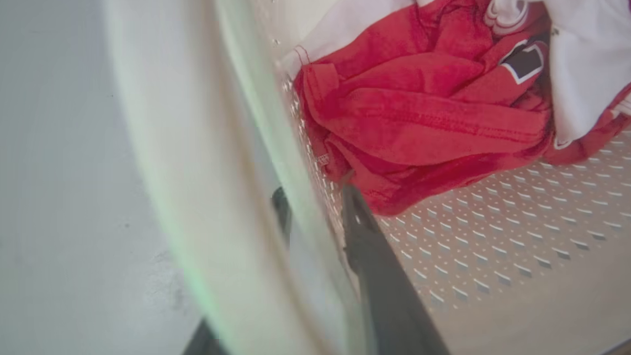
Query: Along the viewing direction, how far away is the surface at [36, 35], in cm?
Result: About 17.7 cm
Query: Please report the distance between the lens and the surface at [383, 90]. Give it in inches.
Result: About 6.7 in
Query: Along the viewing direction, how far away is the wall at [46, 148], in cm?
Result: About 20.4 cm
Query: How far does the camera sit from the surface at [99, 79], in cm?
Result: About 19.1 cm
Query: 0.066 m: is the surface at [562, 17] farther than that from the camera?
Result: Yep
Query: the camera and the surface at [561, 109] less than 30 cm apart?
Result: Yep
